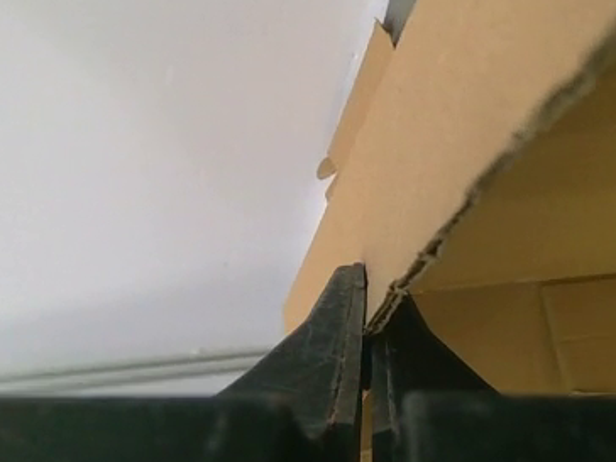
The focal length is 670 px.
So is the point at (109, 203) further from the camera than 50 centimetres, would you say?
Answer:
Yes
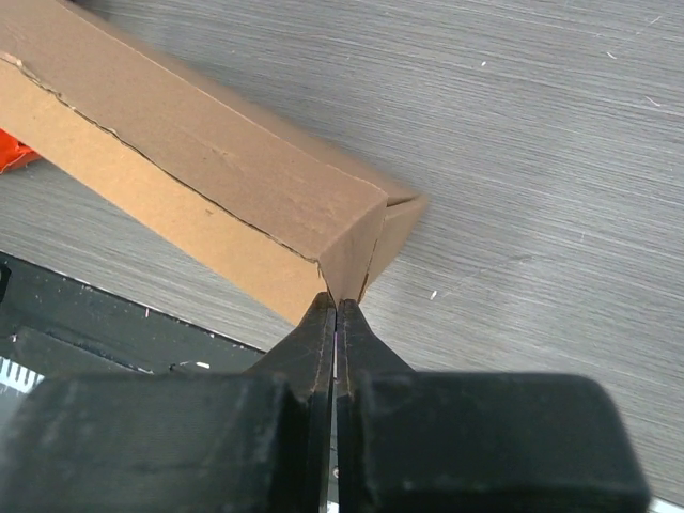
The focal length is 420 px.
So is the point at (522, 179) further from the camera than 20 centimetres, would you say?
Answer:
Yes
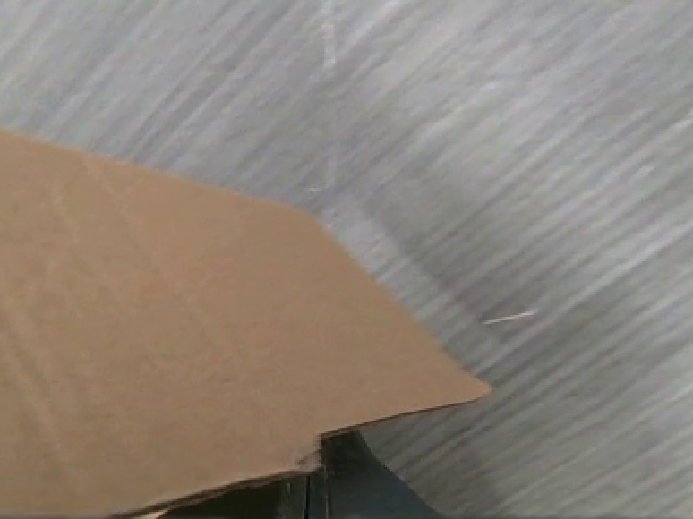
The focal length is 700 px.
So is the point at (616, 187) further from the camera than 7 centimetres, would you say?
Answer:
Yes
